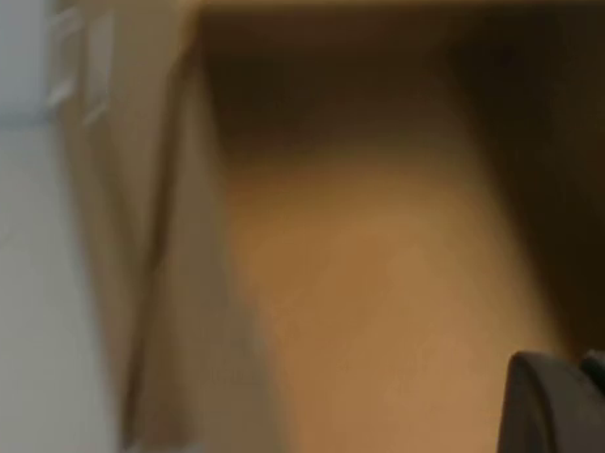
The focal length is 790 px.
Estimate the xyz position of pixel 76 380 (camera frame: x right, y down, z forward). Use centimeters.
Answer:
(-15.4, 10.5, 53.7)

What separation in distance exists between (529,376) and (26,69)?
0.600m

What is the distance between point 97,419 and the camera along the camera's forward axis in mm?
519

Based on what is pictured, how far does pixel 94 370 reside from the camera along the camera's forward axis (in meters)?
0.545

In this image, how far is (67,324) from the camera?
0.570 metres

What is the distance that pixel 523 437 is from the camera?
0.352 feet

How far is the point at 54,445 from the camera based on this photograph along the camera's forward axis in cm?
50.1

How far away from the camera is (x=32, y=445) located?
1.636 feet

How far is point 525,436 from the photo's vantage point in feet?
0.349

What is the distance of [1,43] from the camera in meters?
0.611

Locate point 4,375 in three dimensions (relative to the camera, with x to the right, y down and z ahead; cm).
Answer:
(-20.1, 10.1, 53.2)

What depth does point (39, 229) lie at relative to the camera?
2.080 ft

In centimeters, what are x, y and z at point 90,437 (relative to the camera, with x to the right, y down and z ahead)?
(-13.7, 13.7, 50.9)
